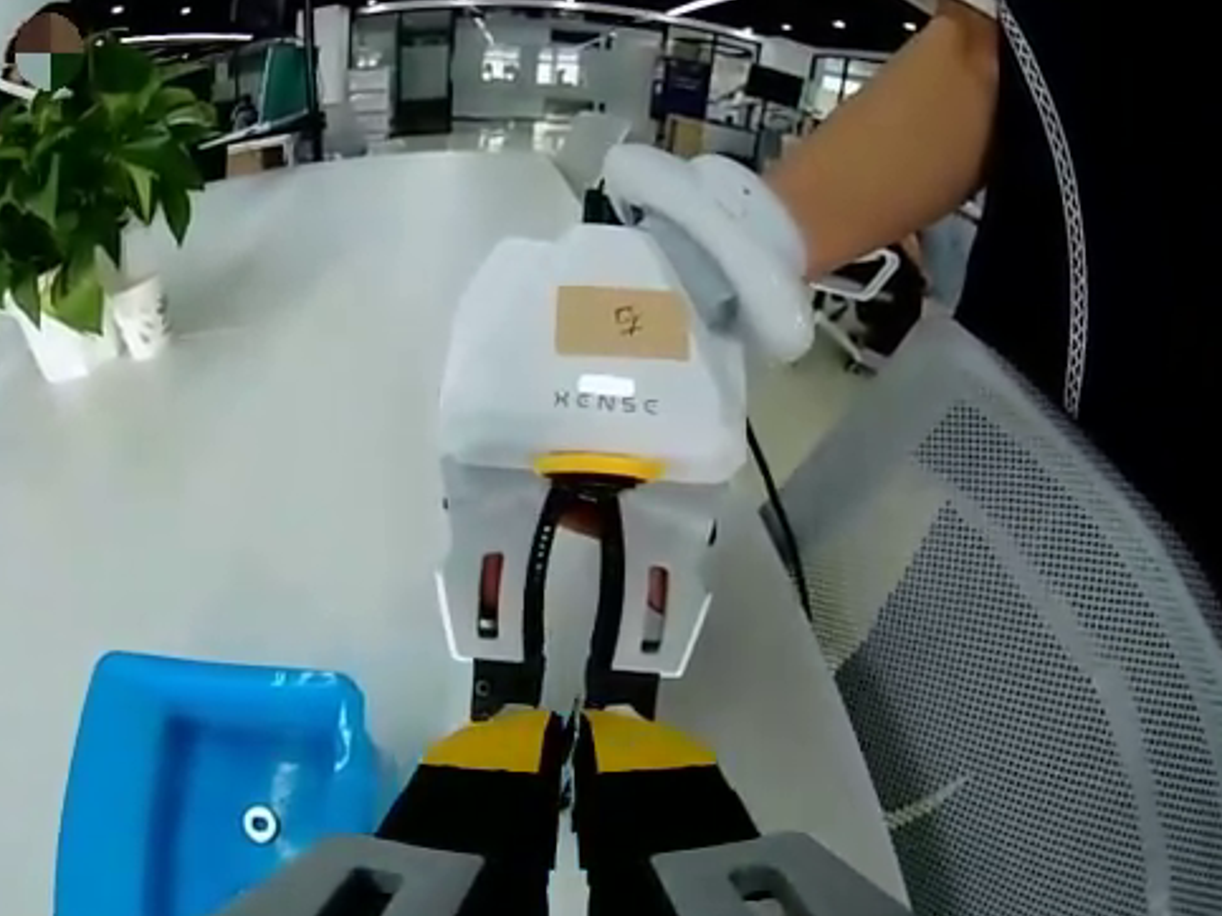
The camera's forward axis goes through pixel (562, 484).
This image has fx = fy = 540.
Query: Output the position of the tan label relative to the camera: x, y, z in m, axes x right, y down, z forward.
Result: (0.011, -0.028, 0.100)
